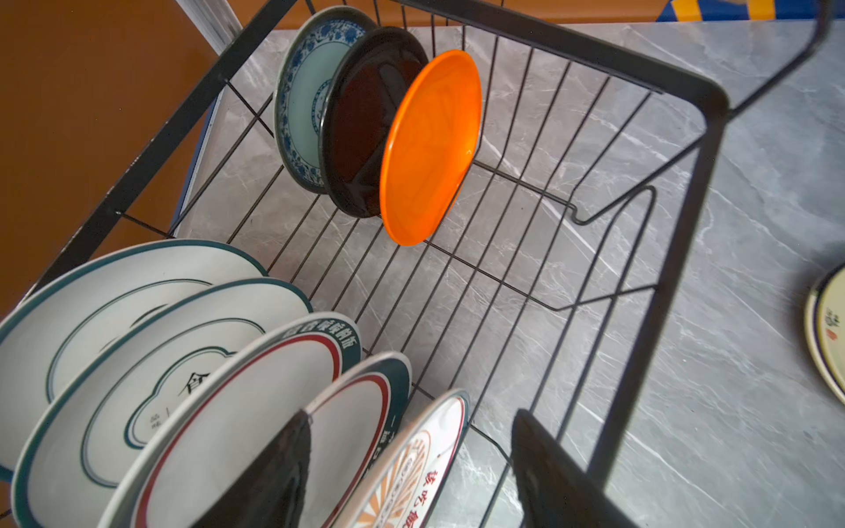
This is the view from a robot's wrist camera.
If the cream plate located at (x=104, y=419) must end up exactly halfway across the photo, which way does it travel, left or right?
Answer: Right.
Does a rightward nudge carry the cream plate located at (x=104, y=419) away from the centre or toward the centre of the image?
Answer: Toward the centre.
